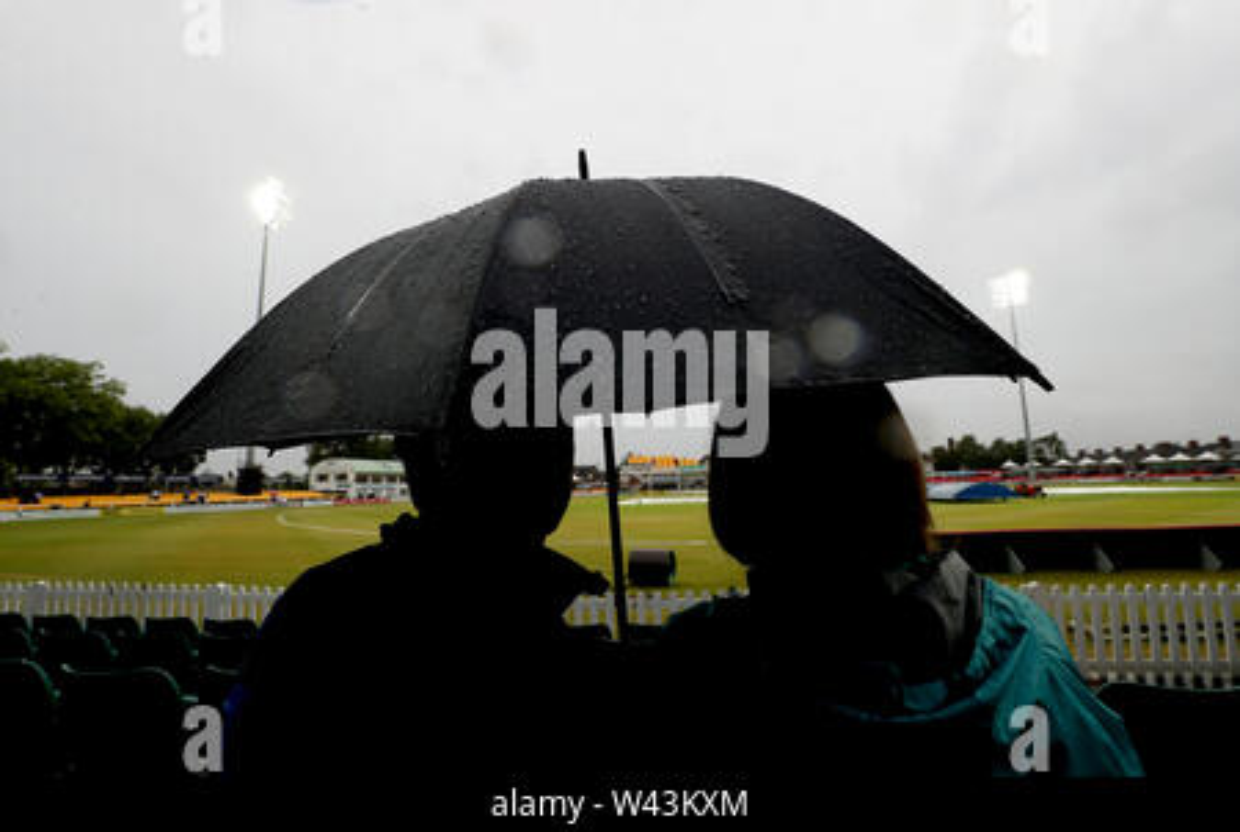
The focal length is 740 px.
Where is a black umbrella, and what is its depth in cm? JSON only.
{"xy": [591, 282], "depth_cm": 88.3}
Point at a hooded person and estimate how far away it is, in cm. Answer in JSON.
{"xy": [874, 621], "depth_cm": 77.1}
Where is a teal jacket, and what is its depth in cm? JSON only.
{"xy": [946, 701], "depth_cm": 74.9}
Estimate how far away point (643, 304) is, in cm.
86.5
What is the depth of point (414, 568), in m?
0.827
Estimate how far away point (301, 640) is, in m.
0.806
